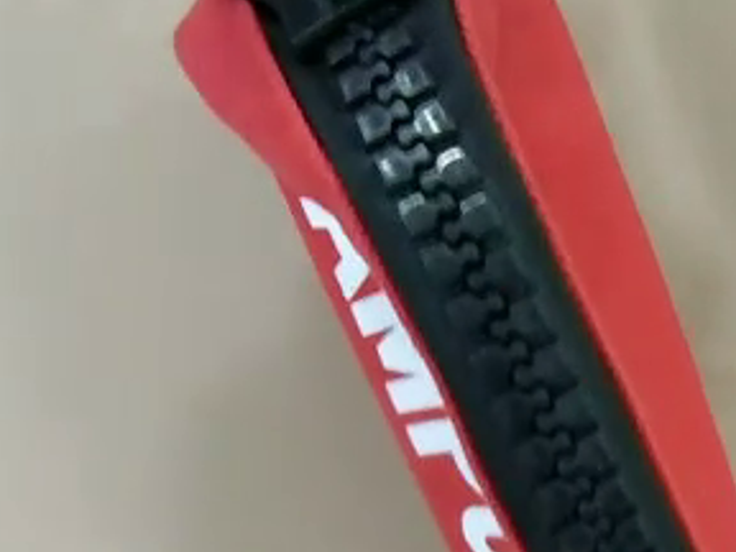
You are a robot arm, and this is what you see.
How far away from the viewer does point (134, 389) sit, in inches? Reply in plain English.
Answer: Measured from the camera, point (134, 389) is 10.2 inches away.
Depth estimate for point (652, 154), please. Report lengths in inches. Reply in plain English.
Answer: In this image, the depth of point (652, 154) is roughly 9.0 inches.
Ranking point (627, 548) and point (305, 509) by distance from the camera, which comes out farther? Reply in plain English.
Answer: As for point (627, 548) and point (305, 509), the farther away is point (305, 509).
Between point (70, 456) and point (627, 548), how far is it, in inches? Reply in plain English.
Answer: The distance separating point (627, 548) and point (70, 456) is roughly 7.1 inches.
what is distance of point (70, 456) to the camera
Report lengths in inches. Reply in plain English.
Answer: Point (70, 456) sits 10.5 inches from the camera.
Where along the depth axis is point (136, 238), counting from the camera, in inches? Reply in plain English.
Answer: Looking through the camera, point (136, 238) is about 9.9 inches away.
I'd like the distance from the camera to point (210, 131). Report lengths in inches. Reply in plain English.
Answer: The estimated depth of point (210, 131) from the camera is 9.6 inches.
